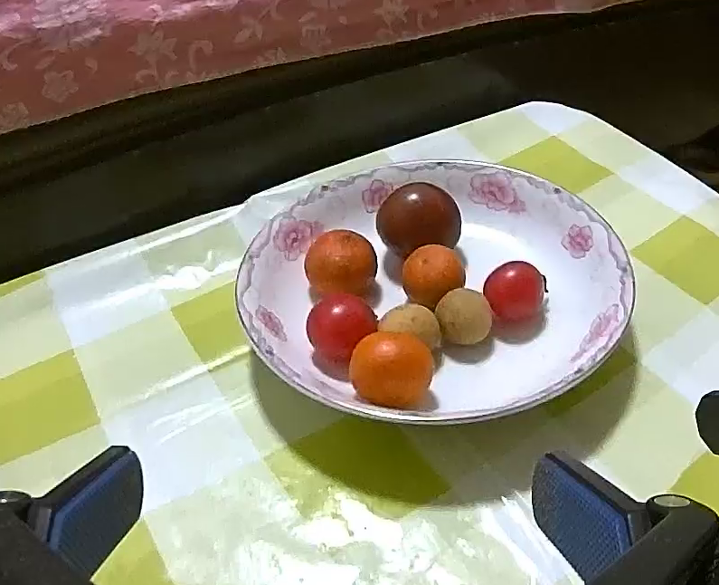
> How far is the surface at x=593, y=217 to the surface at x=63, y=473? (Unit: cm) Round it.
around 27 centimetres
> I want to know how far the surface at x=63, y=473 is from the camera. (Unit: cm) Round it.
around 26 centimetres
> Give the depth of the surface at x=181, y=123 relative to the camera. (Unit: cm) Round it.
around 38 centimetres
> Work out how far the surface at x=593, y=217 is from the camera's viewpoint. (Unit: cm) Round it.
around 31 centimetres
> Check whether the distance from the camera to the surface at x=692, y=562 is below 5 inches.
yes
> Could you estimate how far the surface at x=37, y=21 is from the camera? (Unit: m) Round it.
around 0.32 metres
